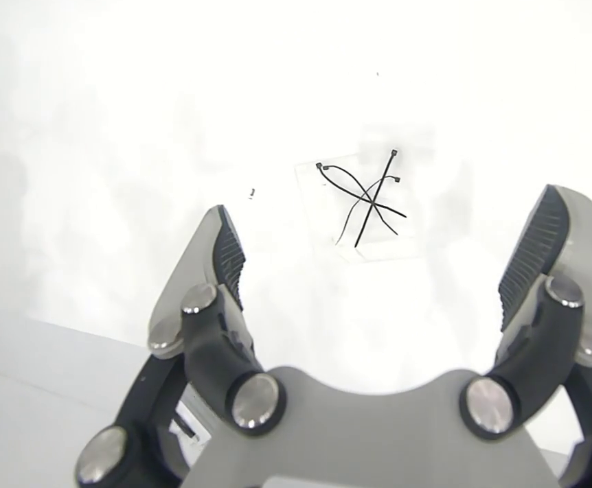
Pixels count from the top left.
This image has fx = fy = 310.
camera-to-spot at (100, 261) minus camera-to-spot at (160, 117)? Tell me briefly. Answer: 9.8 centimetres farther.
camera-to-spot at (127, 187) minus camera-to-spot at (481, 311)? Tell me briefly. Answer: 10.8 centimetres farther.
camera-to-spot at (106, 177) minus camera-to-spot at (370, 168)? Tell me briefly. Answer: 12.1 centimetres farther.
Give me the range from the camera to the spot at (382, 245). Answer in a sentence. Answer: It's roughly 29.2 centimetres from the lens.
